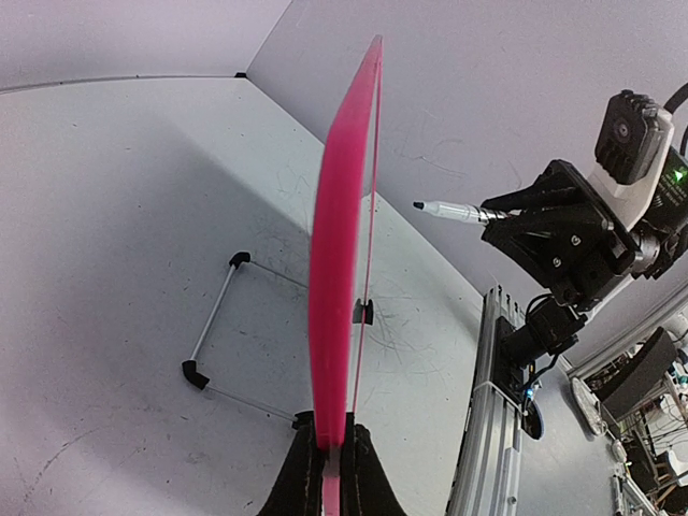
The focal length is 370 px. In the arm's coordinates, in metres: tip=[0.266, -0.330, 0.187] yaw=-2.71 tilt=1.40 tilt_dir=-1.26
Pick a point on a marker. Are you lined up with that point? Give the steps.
Marker: pixel (467, 214)
Going straight down, the gripper lands at: (180, 512)
Offset right in the picture ≈ 0.063 m
Offset up in the picture ≈ 0.125 m
Picture right, in the arm's axes = (cos(yaw), sin(yaw)) = (cos(-2.71), sin(-2.71)) = (-0.908, -0.418)
Picture up, in the arm's axes = (-sin(yaw), cos(yaw)) = (0.418, -0.908)
Move = offset right × picture right + offset up × picture up = 0.063 × (-0.908, -0.418) + 0.125 × (0.418, -0.908) = (-0.005, -0.140) m
Target = tip + move = (0.266, -0.330) + (-0.005, -0.140) = (0.261, -0.470) m
Distance to move = √((-0.005)² + (-0.140)²) = 0.140 m
Lined up (within 0.02 m)? 0.140 ≥ 0.02, so no
